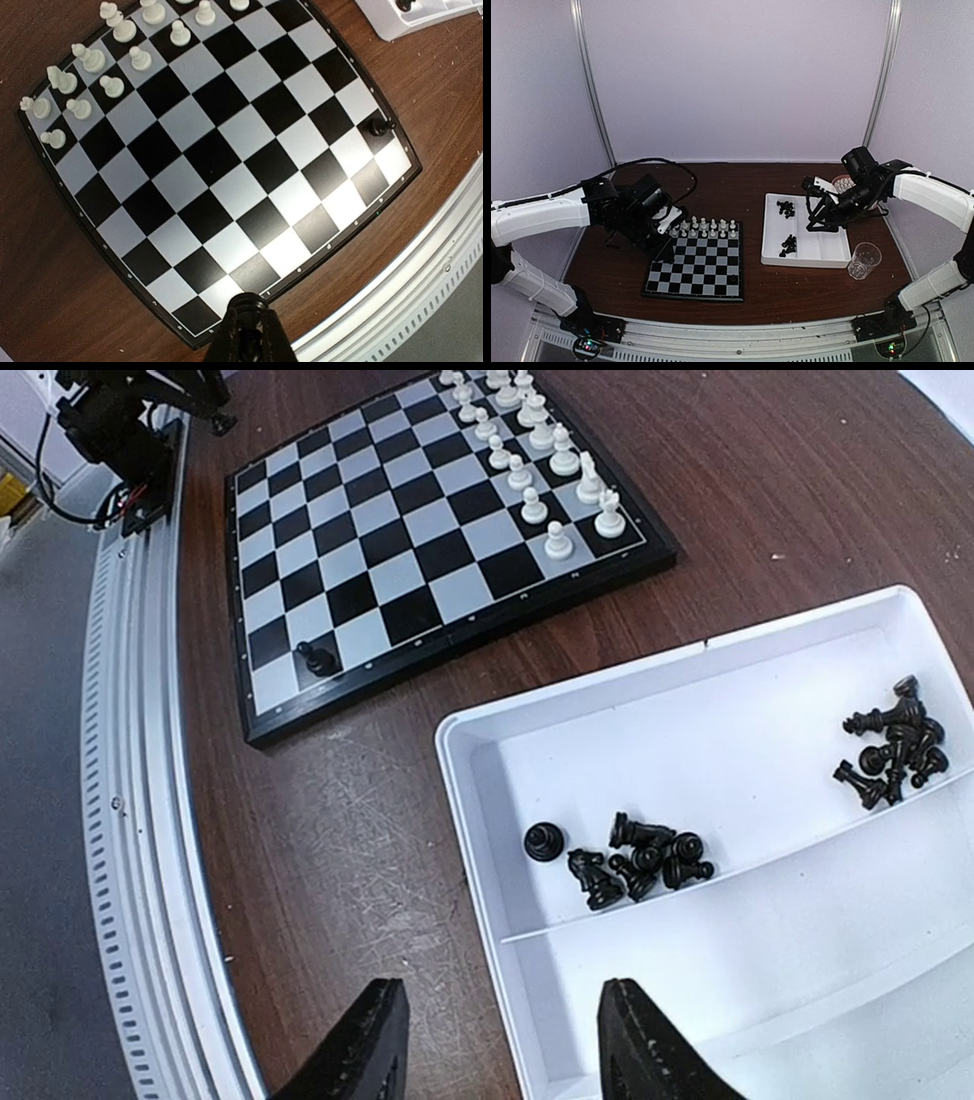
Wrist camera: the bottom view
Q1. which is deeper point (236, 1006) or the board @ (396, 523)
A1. board @ (396, 523)

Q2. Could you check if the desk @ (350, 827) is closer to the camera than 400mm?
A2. Yes.

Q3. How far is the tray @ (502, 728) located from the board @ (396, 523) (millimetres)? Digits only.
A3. 166

